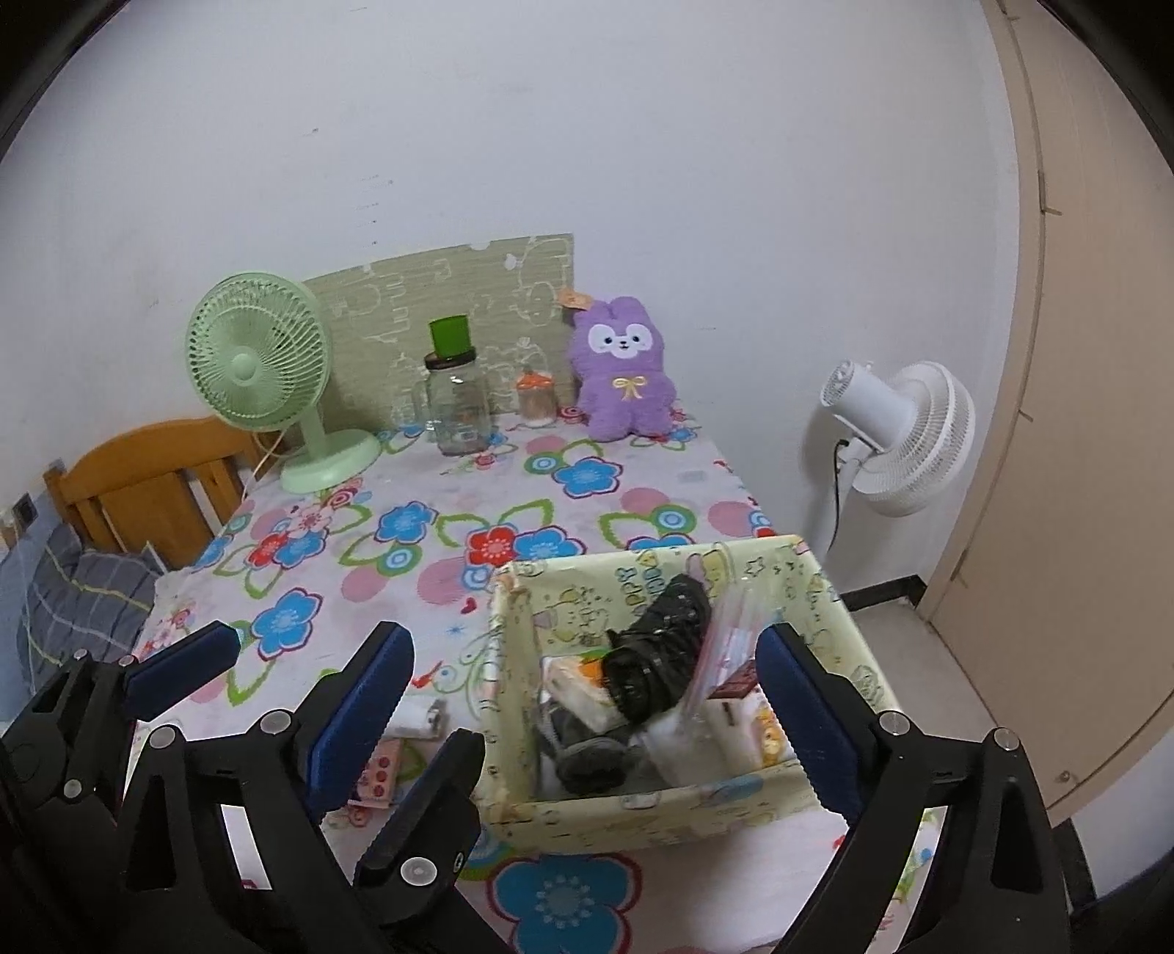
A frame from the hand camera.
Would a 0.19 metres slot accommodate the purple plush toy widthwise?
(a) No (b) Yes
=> (b) Yes
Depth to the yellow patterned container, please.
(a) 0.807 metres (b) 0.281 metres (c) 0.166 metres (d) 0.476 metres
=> (b) 0.281 metres
